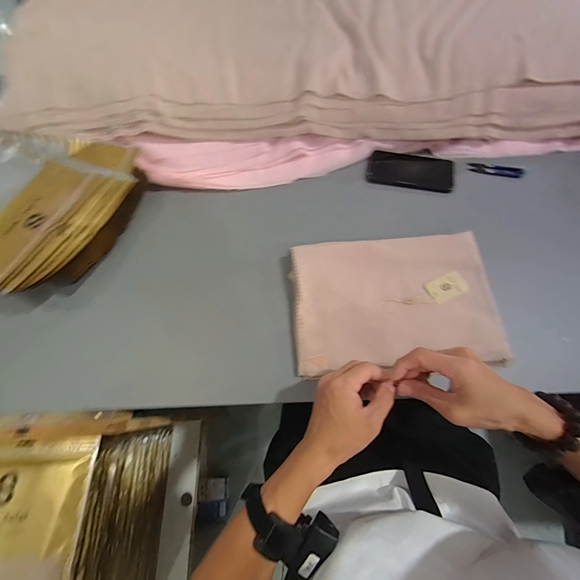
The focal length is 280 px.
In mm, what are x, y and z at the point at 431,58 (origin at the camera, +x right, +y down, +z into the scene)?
(273, -447, 543)

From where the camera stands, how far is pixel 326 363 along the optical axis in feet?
1.35

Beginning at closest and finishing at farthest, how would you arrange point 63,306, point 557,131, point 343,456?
point 343,456 < point 63,306 < point 557,131

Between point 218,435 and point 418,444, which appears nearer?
point 418,444

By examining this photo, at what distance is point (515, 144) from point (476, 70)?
187mm

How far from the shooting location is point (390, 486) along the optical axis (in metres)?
0.44

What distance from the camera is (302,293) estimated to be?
448mm

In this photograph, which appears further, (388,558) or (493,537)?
(493,537)

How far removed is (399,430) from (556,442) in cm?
23.4

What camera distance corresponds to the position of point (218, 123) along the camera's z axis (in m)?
0.54

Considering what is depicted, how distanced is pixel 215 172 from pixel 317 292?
330 mm

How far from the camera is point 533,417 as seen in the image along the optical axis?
11.39 inches

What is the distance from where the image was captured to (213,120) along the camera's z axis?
0.54 m

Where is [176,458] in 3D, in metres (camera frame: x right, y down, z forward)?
(-0.285, 0.426, 0.710)

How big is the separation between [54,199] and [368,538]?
70.2 cm

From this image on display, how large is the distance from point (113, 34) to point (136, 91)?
129 millimetres

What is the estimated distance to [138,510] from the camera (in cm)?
57.0

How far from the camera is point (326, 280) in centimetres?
45.9

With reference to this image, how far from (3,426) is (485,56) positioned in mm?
989

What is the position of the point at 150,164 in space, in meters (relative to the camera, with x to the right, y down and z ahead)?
(-0.276, -0.248, 0.555)

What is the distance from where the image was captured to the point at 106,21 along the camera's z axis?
0.54 meters

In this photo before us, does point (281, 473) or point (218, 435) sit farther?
point (218, 435)

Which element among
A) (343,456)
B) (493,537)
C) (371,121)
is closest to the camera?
(343,456)
